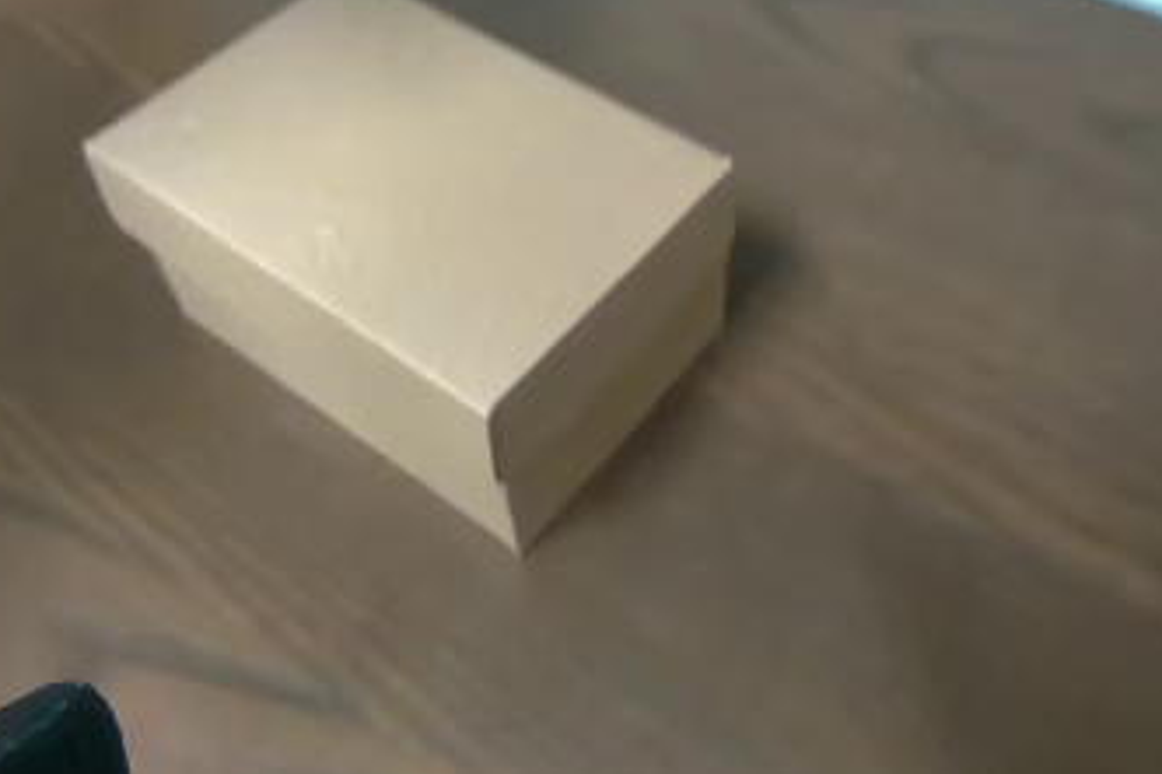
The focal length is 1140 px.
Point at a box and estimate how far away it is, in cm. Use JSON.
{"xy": [442, 236], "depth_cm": 38.3}
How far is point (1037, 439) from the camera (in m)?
0.458
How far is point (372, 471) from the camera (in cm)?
44.7
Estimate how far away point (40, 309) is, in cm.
49.3
